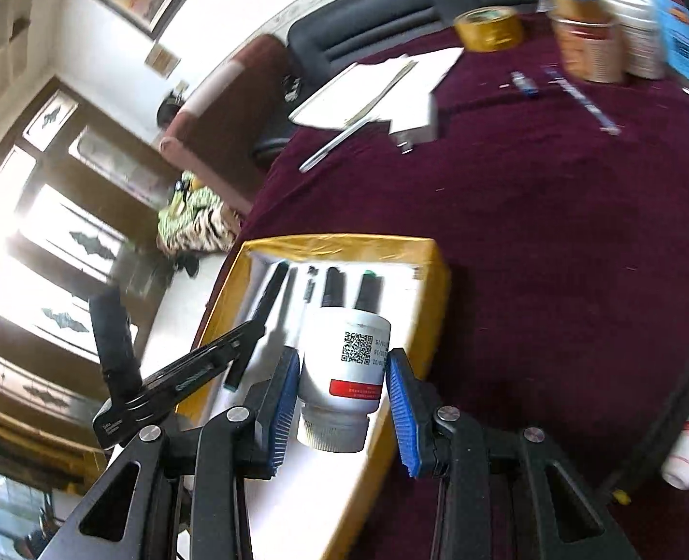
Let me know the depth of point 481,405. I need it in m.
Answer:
It's about 0.161 meters away.
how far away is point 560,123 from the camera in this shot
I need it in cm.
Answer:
I'd estimate 20.1 centimeters.
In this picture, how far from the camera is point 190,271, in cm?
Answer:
Depth: 231.8 centimeters.
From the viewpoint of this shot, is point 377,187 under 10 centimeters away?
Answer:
no
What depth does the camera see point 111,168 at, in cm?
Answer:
Roughly 212.5 centimeters from the viewpoint.
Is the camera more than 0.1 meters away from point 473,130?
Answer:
yes
